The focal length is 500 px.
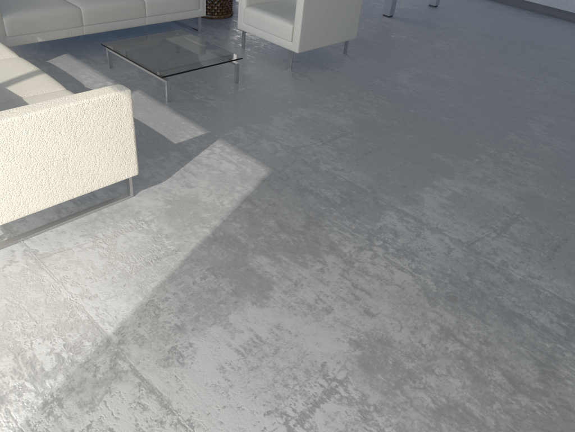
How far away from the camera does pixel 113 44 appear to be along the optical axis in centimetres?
374

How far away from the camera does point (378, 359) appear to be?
1.86m

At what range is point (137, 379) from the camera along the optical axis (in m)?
1.69

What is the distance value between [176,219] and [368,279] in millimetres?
962

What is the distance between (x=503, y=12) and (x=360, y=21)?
243cm

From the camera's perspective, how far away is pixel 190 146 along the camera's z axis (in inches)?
118

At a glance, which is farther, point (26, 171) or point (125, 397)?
point (26, 171)

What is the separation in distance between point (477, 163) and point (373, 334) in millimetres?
1704

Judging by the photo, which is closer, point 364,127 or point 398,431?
point 398,431

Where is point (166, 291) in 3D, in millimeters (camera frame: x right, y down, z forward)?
(-494, 308, 2031)

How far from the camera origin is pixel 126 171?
2.36m

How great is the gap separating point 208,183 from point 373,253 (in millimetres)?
968

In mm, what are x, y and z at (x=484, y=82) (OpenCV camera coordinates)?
(1750, -1181, 4428)

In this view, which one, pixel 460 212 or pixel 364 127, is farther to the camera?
pixel 364 127

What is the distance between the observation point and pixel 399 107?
3.79m

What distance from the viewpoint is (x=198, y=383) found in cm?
171

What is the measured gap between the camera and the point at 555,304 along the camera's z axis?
7.23 feet

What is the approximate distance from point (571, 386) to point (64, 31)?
3959mm

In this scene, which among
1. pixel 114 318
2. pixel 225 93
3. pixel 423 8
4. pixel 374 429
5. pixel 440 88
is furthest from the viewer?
pixel 423 8

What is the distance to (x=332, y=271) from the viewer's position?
2229mm

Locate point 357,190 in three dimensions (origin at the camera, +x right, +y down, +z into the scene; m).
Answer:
(0.39, -0.14, 2.79)

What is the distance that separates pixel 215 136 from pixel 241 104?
53 centimetres

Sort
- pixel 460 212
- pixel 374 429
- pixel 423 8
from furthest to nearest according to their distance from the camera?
1. pixel 423 8
2. pixel 460 212
3. pixel 374 429
